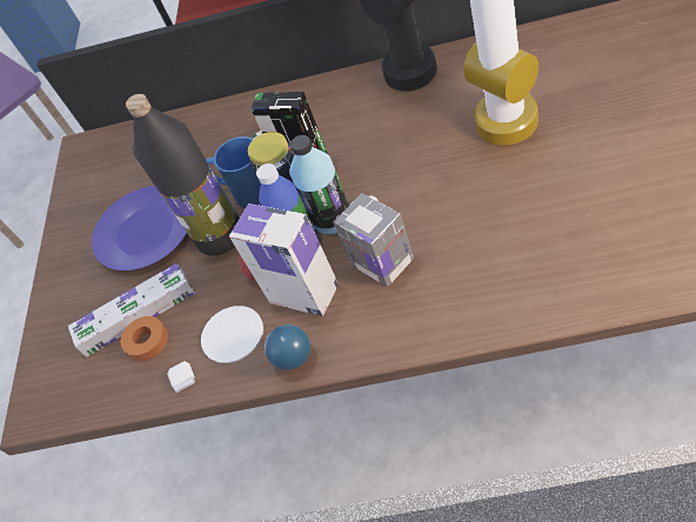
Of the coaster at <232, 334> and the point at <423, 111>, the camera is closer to the coaster at <232, 334>.
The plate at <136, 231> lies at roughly 140 centimeters from the camera.
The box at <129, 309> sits 126 centimeters from the camera.
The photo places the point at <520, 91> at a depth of 123 centimeters.
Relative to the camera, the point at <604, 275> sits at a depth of 112 centimeters.
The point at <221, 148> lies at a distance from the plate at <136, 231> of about 22 centimeters.
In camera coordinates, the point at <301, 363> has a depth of 113 centimeters.
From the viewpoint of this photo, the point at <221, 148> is 134 centimeters away.
